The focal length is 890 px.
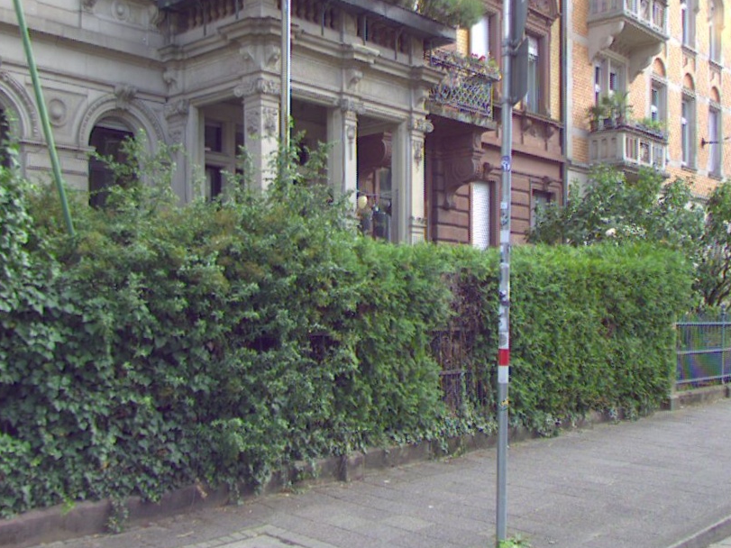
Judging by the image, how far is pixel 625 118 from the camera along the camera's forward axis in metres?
24.2

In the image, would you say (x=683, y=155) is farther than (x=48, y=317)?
Yes

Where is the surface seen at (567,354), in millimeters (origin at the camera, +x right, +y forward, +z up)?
(2234, 10350, -882)

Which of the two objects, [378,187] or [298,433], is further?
[378,187]

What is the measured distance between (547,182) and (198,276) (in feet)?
59.1

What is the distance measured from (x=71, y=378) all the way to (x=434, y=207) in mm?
14273

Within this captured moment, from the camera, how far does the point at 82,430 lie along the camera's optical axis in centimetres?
541

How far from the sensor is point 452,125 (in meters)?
19.2

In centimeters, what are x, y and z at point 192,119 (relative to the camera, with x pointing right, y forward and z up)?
(-265, 1351, 226)

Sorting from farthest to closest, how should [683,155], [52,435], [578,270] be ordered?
[683,155]
[578,270]
[52,435]

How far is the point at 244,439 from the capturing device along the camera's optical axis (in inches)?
236

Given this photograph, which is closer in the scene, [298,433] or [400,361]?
[298,433]

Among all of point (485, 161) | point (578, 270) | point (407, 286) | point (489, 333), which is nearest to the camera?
point (407, 286)

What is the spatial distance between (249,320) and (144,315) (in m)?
1.07

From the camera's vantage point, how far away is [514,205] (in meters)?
21.7

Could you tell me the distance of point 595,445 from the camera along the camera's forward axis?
9365 millimetres

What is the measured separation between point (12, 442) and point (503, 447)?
526 cm

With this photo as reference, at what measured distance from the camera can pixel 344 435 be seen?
7458mm

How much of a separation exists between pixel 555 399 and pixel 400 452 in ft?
9.48

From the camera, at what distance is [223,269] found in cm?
613

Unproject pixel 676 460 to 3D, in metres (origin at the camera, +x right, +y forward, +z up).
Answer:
(2.87, 8.69, -1.68)

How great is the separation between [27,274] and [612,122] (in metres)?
21.4

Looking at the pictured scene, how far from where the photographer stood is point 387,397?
7865mm
